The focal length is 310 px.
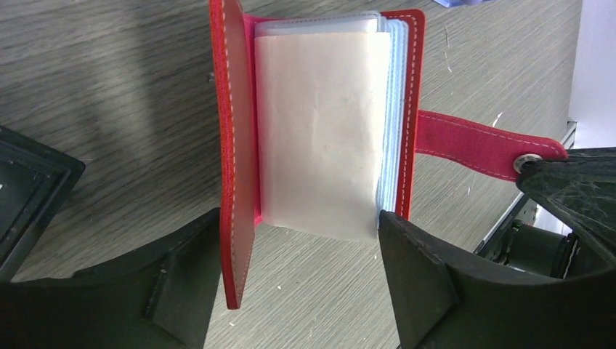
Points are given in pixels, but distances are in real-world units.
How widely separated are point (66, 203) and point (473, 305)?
0.139 m

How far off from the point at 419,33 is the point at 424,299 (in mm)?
100

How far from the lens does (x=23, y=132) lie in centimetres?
10.7

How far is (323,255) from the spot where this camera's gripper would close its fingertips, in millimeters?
79

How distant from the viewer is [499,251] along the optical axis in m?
0.420

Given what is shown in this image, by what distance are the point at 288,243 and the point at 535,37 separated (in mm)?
400

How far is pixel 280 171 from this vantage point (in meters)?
0.139

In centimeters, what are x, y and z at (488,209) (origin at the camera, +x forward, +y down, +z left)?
(39.4, 4.4, -22.8)

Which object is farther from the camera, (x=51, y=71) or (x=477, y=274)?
(x=51, y=71)

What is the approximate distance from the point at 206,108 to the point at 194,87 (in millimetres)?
11

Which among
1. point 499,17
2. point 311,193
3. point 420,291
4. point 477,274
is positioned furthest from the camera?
point 499,17

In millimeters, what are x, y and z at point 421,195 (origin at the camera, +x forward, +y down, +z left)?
(283, 18, -103)

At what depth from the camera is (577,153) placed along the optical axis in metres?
0.116

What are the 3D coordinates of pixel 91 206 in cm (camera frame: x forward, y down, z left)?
(12.4, 1.3, 8.6)

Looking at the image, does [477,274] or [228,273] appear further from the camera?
[228,273]

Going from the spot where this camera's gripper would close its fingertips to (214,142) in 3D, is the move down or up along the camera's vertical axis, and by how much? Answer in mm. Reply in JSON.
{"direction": "up", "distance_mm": 34}

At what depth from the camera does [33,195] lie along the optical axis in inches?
3.79

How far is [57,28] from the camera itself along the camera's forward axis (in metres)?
0.107

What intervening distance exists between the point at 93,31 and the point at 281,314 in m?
0.180

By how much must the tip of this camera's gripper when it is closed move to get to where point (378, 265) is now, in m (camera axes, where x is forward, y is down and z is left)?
(0.114, 0.057, -0.062)

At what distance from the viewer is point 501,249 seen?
1.389 ft

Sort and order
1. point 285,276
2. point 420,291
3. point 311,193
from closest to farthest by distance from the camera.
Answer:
point 420,291
point 311,193
point 285,276

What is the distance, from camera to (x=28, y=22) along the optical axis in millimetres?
102

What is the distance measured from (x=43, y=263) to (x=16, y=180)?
4.3cm

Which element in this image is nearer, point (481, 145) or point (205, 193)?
point (481, 145)

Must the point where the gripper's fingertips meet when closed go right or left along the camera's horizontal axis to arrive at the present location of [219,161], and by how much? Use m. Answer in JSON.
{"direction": "left", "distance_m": 0.040}

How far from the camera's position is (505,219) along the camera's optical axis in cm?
43.8
